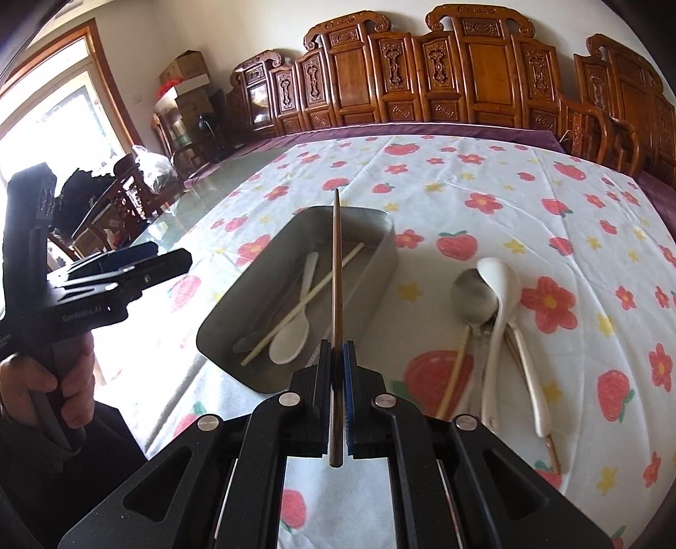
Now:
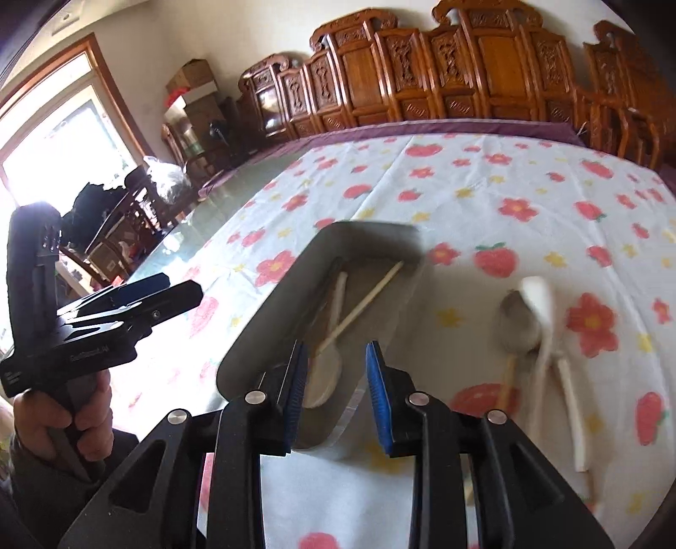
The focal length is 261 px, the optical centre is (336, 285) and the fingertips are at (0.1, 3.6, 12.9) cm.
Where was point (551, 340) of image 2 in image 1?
[505, 314]
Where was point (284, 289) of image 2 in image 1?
[261, 263]
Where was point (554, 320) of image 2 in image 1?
[508, 297]
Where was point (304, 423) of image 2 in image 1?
[269, 374]
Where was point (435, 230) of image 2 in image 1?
[403, 218]
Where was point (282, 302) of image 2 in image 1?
[259, 274]
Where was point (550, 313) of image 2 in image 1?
[505, 292]
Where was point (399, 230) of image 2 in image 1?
[366, 215]
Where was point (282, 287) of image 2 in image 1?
[259, 261]
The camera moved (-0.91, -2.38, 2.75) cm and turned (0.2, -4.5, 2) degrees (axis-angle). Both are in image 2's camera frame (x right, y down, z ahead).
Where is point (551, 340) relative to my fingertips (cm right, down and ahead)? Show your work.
Match in image 1: (505, 314)
Lens distortion: too large to triangulate
Depth by eye ≈ 14.4 cm
Right of the camera ≈ 16.3 cm
Down from the camera ≈ 4.2 cm
Offset = (right, down, depth) − fingertips = (16.3, 4.2, 14.4) − (0.1, 3.6, 12.9) = (16.2, 0.6, 1.5) cm
Between the fingers? no
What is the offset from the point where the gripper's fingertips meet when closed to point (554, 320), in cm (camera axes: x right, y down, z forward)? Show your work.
Match in image 1: (508, 297)
Lens distortion: too large to triangulate
Depth by eye ≈ 14.7 cm
Right of the camera ≈ 16.9 cm
Down from the camera ≈ 2.8 cm
Offset = (right, down, depth) − fingertips = (16.9, 2.8, 14.7) − (0.1, 3.6, 12.9) = (16.8, -0.8, 1.8) cm
Between the fingers? no
